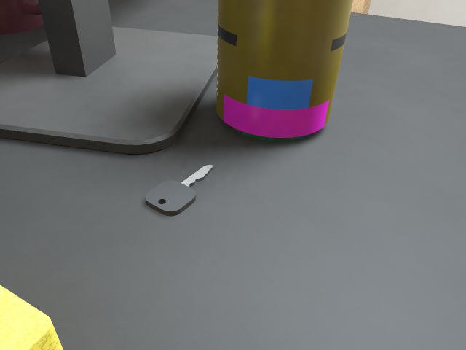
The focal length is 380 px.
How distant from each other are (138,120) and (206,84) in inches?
3.07

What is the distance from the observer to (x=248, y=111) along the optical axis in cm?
23.0

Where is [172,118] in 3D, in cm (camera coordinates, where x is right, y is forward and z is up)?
(-3.9, 24.3, 3.6)

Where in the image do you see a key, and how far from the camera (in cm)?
[175,193], 19.2 cm

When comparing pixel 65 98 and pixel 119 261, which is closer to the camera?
pixel 119 261

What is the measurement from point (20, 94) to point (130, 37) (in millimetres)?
147

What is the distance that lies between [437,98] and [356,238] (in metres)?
0.196

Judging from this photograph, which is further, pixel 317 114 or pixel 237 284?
pixel 317 114

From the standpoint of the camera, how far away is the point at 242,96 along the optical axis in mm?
227

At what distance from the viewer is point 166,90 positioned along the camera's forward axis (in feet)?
0.911

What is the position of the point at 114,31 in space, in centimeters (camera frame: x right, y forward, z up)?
(-12.1, 39.0, 14.7)

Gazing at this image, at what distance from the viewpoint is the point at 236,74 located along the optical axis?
223mm

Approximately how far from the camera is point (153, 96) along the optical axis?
268 millimetres

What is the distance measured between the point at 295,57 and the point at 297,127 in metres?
0.045

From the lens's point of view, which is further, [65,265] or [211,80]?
[211,80]

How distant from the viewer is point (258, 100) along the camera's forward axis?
224mm

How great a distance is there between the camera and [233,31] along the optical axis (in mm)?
212

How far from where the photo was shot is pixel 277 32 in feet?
0.653
